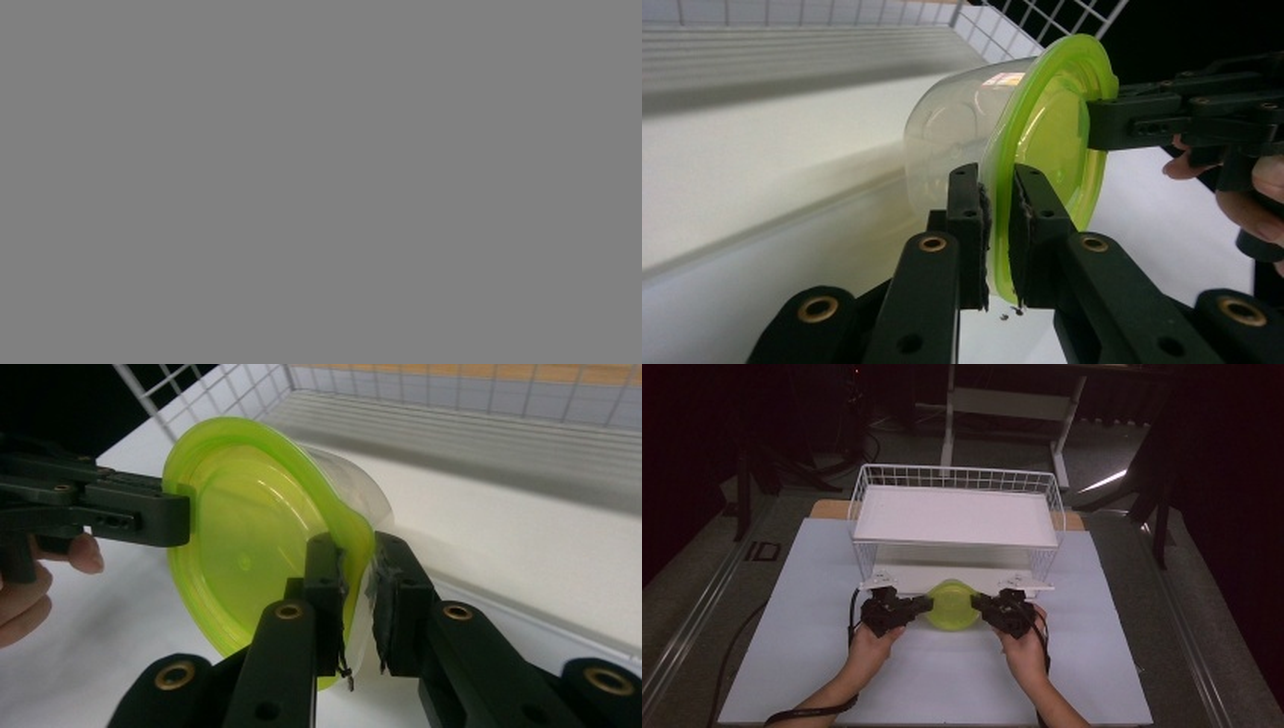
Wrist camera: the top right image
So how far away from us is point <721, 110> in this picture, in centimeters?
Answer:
18.2cm.
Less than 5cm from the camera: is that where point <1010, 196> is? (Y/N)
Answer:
N.
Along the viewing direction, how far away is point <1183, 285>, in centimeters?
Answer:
28.5cm.
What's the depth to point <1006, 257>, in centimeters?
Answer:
10.4cm.
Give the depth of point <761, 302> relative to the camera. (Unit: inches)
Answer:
5.7in.
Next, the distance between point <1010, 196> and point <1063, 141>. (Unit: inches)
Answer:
2.5in.
